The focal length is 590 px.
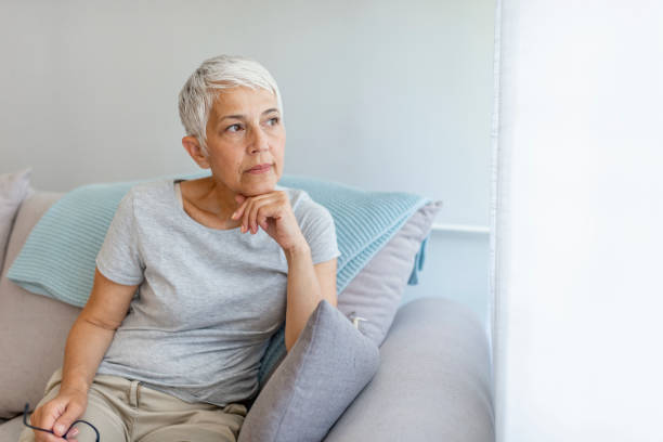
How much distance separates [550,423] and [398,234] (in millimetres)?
739

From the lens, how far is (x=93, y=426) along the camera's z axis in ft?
3.66

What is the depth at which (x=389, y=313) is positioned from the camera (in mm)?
1411

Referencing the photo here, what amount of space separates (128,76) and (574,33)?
1.68 m

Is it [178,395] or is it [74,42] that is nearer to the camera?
[178,395]

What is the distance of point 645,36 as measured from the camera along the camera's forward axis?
622 millimetres

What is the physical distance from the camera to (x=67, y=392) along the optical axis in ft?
3.76

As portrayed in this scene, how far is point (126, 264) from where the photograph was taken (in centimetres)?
124

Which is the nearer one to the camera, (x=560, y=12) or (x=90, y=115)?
(x=560, y=12)

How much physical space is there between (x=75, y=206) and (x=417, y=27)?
3.48 ft

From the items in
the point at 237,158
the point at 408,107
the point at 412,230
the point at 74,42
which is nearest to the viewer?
the point at 237,158

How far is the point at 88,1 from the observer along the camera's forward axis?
2.04 metres

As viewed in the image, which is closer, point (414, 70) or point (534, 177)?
point (534, 177)

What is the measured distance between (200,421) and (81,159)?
1314mm

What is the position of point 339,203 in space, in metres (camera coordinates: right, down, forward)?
(0.02, -0.04, 1.46)

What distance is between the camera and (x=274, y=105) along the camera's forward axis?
1193 mm

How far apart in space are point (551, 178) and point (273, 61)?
1.29 metres

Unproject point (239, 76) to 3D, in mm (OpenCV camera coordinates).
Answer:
(-178, -282, 1156)

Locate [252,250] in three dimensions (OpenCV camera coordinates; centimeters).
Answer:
(-17, 6, 126)

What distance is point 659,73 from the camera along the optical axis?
0.61 m

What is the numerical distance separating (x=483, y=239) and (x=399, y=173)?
0.32 metres

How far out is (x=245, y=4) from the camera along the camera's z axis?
1.87 m

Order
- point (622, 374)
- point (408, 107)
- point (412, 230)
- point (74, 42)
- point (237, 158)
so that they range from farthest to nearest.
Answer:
point (74, 42)
point (408, 107)
point (412, 230)
point (237, 158)
point (622, 374)
